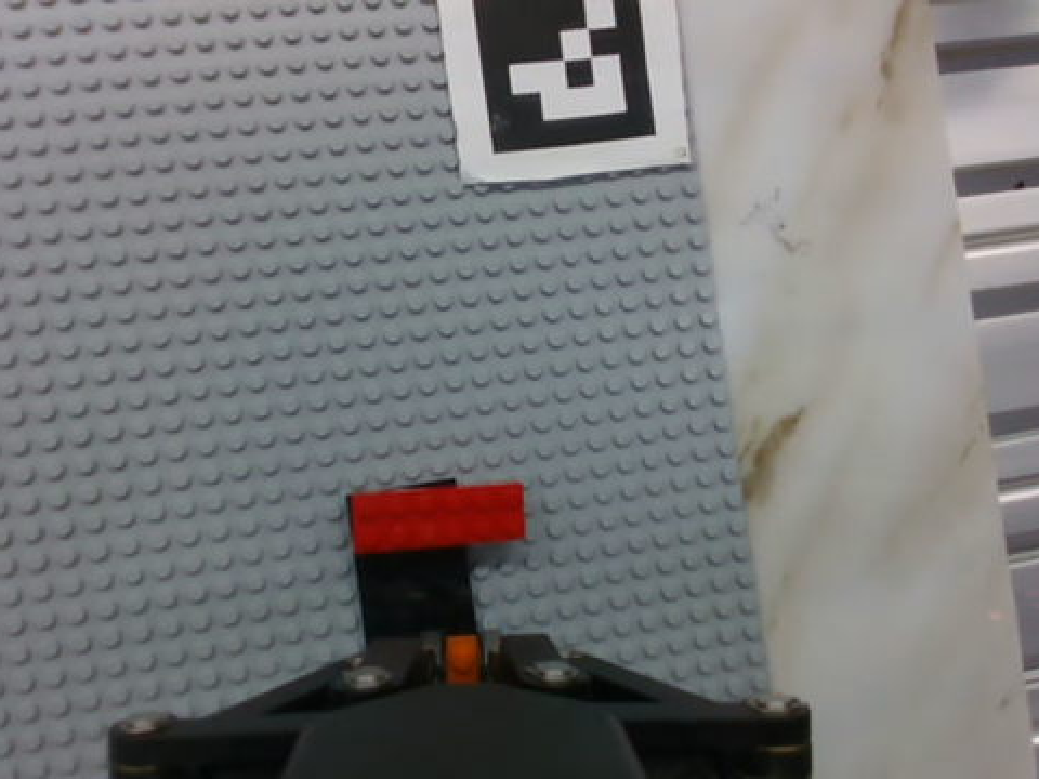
After rotating the photo 90 degrees clockwise, is the red Lego brick at (436,518) lower or higher than the baseplate at (172,314)?
Answer:
lower
If some code reports x(the red Lego brick at (436,518)) > x(the baseplate at (172,314)) for this photo, which way across the image, left or right, does its x-axis run?
Answer:
right
